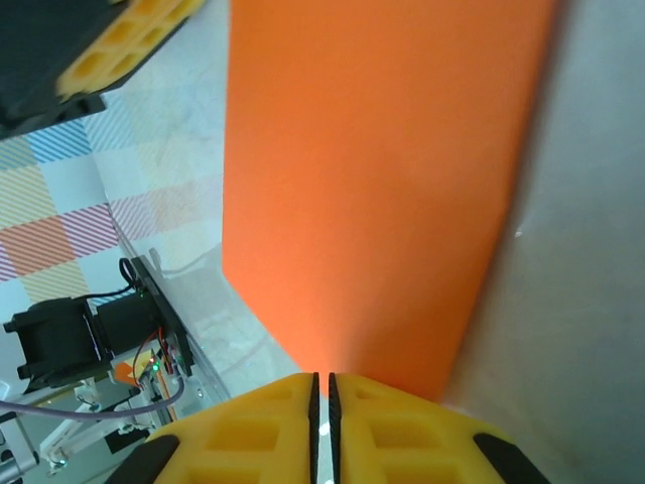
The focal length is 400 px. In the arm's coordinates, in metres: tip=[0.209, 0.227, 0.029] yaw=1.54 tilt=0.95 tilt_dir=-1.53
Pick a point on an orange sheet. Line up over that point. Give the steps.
Orange sheet: pixel (377, 118)
Where the gripper would land: (385, 356)
Gap right in the image: about -0.008 m
Gap up in the image: about 0.059 m
Image right, in the arm's axes = (cos(yaw), sin(yaw)) = (cos(1.54), sin(1.54)) = (0.031, 1.000)
Image up, in the arm's axes = (-sin(yaw), cos(yaw)) = (-1.000, 0.031)
Move = gap right * image right + gap up * image up = -0.008 * (0.031, 1.000) + 0.059 * (-1.000, 0.031) = (-0.059, -0.006) m
Target = tip + move = (0.209, 0.227) + (-0.059, -0.006) = (0.150, 0.221) m
Length of the move = sqrt((-0.059)^2 + (-0.006)^2) = 0.059 m
Lined up to begin with (within 0.02 m)? 0.059 >= 0.02, so no
